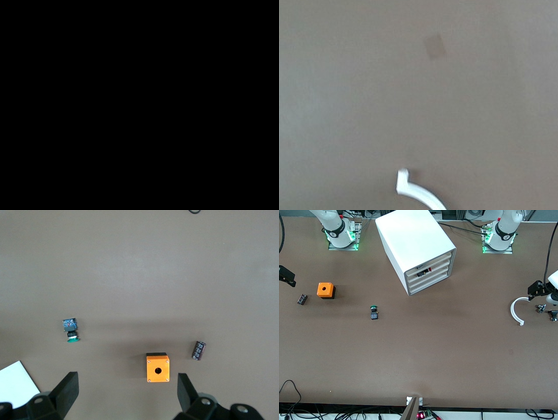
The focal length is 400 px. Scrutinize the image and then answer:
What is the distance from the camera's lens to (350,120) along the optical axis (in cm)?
54.0

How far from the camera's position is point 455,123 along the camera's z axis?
1.682 feet

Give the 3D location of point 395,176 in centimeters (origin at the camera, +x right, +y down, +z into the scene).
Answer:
(-2.9, 9.5, 52.9)

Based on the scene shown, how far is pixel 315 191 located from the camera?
55.1 cm

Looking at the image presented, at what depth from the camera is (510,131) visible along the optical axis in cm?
49.9

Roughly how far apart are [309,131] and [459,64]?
0.220 metres

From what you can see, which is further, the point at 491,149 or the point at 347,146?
the point at 347,146

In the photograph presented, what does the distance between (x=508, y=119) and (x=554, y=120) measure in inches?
2.32

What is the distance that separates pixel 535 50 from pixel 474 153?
154 mm

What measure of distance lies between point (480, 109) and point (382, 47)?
0.152 meters

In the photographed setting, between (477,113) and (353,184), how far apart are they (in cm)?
18.9

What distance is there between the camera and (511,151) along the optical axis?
0.499 m

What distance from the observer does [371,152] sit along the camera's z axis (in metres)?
0.535

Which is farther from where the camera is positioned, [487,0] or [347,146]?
[347,146]

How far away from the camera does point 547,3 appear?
488mm

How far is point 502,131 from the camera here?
501 mm

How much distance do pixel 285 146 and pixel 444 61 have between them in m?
0.242

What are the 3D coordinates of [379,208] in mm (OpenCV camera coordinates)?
(-51, 138, 534)

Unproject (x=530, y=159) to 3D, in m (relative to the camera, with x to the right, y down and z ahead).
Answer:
(0.144, 0.070, 0.494)

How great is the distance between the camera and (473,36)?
19.97 inches
